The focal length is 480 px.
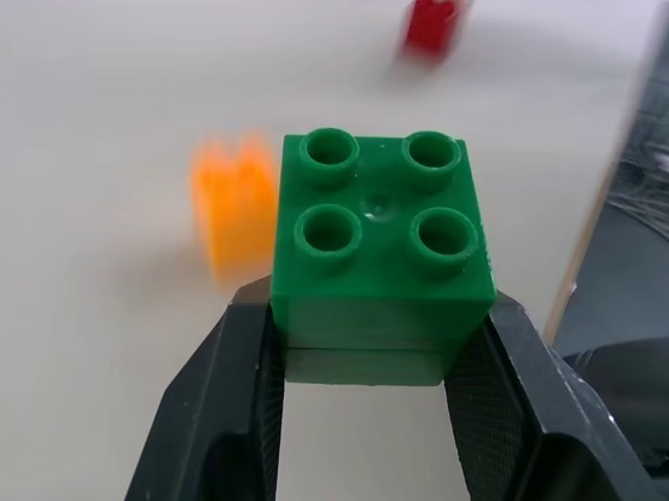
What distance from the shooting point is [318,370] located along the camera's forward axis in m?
0.089

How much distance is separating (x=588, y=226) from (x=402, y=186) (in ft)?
0.596

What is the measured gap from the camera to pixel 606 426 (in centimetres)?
6.1

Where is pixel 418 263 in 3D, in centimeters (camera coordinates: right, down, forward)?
(1.2, 0.2, 6.9)

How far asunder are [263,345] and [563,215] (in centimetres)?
20.1

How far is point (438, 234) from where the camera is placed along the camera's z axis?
0.074 meters

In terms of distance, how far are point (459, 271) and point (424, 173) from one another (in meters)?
0.018

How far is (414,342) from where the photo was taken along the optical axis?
0.080 meters

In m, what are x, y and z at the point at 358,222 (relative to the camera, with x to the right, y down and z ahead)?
(0.004, -0.004, 0.072)

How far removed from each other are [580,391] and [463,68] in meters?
0.289

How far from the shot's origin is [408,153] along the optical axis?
81 millimetres

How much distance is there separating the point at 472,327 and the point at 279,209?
0.036m

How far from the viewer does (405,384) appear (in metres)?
0.093

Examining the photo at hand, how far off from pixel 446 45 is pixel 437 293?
0.294 metres

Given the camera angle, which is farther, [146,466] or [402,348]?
[402,348]

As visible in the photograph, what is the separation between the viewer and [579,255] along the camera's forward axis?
21.3 cm

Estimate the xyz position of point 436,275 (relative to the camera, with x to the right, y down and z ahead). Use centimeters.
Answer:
(1.5, 0.4, 6.9)

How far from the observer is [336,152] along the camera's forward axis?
8.6 centimetres

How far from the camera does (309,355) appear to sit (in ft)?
0.279
